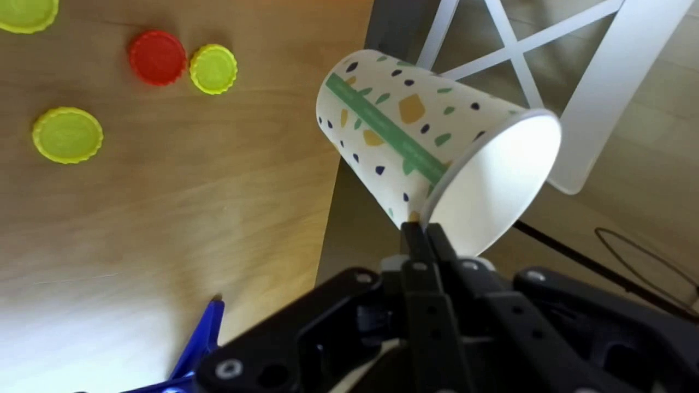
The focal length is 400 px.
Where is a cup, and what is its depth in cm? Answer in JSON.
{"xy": [448, 152], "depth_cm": 15.6}
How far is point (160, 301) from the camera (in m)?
0.34
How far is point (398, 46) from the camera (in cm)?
86.6
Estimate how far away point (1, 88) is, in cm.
19.2
